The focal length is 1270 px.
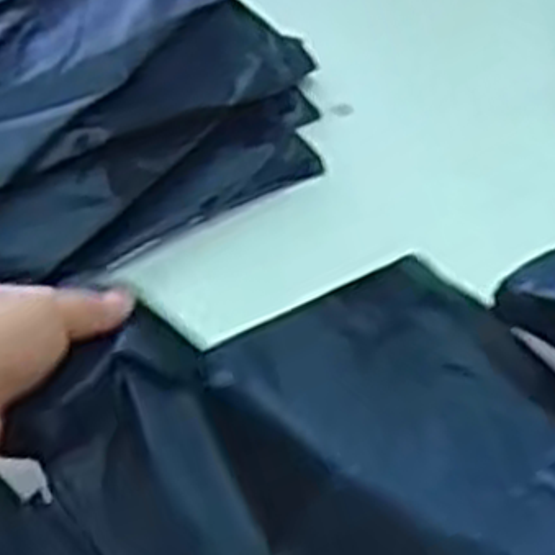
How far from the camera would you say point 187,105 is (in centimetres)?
72.8

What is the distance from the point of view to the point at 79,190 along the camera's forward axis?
26.92 inches

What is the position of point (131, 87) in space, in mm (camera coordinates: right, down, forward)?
(-82, -107, 711)

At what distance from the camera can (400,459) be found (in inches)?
23.95

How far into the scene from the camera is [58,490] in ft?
1.75

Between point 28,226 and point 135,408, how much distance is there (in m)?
0.16

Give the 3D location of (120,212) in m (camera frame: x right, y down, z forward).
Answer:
(-0.087, -0.036, 0.701)

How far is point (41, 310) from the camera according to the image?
0.54m

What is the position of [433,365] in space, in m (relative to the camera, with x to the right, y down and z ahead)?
(0.080, 0.045, 0.653)

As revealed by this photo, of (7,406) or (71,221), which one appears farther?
(71,221)

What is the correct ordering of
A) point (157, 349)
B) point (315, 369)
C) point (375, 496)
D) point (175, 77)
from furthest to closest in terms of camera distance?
point (175, 77)
point (315, 369)
point (157, 349)
point (375, 496)

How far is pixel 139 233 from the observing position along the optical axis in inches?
28.07

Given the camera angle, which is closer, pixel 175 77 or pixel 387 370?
pixel 387 370

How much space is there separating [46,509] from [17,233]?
185 millimetres

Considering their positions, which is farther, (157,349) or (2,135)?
(2,135)

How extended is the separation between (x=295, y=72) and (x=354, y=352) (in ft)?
0.79

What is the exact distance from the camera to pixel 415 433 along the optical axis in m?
0.62

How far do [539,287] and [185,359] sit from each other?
0.18m

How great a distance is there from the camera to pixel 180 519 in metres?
0.53

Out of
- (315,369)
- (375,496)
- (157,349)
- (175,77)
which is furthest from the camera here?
(175,77)

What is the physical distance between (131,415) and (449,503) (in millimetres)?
154

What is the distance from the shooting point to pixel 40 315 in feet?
1.77

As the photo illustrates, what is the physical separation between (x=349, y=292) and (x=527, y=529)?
15.6 cm
